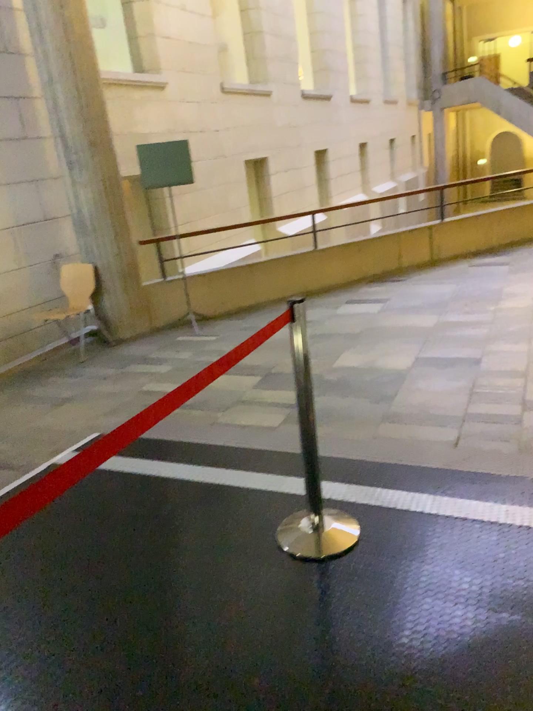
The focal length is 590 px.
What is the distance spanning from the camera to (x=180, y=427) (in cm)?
367

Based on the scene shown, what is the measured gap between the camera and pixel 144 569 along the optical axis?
235 centimetres

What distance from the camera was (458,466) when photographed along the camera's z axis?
9.54ft

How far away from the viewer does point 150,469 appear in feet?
10.6

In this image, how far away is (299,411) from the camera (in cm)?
229

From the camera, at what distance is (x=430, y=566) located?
2195 mm

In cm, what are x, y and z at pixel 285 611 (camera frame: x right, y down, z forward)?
(7, 91, 205)

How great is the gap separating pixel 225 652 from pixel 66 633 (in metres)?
0.58

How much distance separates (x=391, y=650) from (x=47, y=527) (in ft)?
5.48

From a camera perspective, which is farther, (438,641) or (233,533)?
(233,533)

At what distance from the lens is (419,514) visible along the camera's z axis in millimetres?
2547

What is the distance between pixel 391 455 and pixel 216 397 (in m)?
1.52

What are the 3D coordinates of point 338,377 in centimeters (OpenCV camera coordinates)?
(53, 22, 425)

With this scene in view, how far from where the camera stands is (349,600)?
207 centimetres

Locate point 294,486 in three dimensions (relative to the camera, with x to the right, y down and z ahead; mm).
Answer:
(144, 688, 2941)

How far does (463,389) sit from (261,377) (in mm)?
1484

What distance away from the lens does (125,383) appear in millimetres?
4652

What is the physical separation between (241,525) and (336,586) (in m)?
0.59

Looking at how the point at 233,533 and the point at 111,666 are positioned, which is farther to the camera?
the point at 233,533

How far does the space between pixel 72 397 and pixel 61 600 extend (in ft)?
8.16
